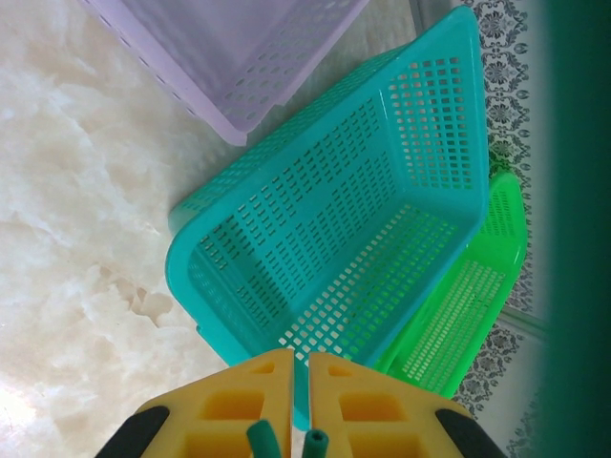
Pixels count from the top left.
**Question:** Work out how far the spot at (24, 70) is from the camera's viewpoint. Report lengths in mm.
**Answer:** 225mm

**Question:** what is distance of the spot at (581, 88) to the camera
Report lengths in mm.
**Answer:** 415mm

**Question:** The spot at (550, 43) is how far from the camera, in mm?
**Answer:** 404mm

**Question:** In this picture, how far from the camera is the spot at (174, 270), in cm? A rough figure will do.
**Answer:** 21cm

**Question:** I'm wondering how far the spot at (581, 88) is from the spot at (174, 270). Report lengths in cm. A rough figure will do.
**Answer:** 47cm

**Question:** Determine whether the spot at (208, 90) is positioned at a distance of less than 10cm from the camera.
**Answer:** no

